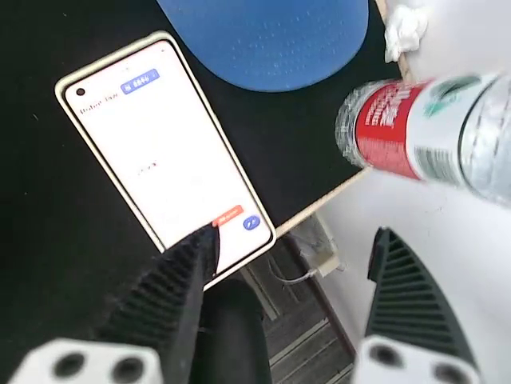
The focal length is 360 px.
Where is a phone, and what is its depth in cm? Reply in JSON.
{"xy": [160, 153], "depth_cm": 23.5}
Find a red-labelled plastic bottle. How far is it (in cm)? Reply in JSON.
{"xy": [423, 132], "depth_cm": 19.0}
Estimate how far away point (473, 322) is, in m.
0.455
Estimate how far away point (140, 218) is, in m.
0.241
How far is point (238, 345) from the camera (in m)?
0.667
